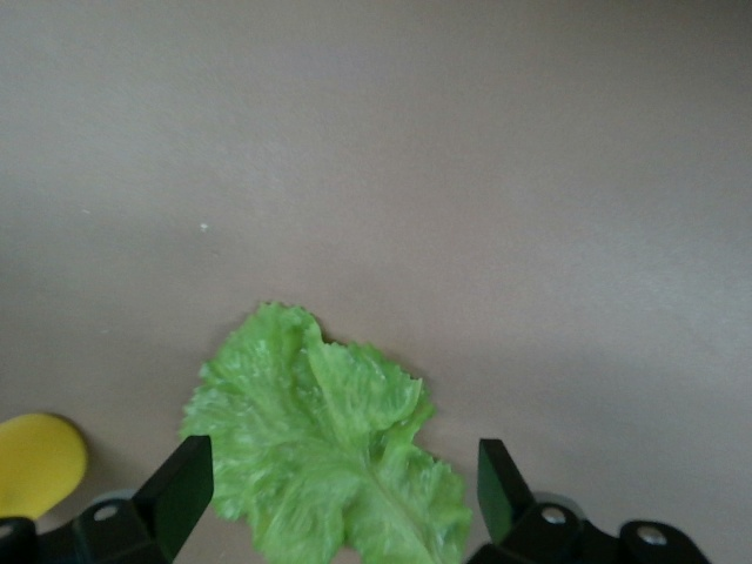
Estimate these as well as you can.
So in this shot, is the yellow squeeze bottle right or left of the lettuce? Answer in JSON. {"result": "left"}
Would a 4 in forward shift leave the gripper's fingertips short of the lettuce? Answer in JSON. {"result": false}
